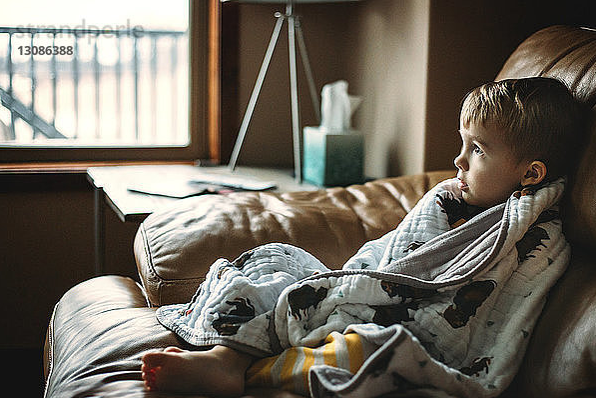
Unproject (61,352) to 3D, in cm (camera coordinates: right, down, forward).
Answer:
(-43, 28, 139)

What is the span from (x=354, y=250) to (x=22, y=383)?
134cm

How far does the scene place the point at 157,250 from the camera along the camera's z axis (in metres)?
1.57

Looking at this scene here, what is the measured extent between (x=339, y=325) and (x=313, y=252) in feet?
1.33

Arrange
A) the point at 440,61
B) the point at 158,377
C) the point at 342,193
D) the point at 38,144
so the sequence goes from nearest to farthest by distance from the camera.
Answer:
the point at 158,377 → the point at 342,193 → the point at 440,61 → the point at 38,144

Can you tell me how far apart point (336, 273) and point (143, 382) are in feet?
1.15

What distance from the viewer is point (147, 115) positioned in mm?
2842

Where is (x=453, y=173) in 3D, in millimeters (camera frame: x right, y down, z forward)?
(377, -62, 1864)

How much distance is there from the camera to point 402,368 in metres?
1.04

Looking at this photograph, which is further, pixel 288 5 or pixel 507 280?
pixel 288 5

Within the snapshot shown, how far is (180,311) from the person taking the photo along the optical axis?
1369 millimetres

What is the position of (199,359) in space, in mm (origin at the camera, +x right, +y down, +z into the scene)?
(-147, 238, 1146)

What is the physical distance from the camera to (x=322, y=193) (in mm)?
1881

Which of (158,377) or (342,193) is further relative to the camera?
(342,193)

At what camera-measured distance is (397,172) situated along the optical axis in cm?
240

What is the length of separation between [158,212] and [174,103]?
1.19m

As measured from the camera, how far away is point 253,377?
1.18 meters

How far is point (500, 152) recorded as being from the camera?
1.28 m

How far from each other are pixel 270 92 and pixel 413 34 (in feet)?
2.26

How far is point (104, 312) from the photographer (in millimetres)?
1462

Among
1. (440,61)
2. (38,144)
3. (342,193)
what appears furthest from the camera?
(38,144)

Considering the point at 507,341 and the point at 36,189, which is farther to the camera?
the point at 36,189

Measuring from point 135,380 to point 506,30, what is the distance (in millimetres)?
1562
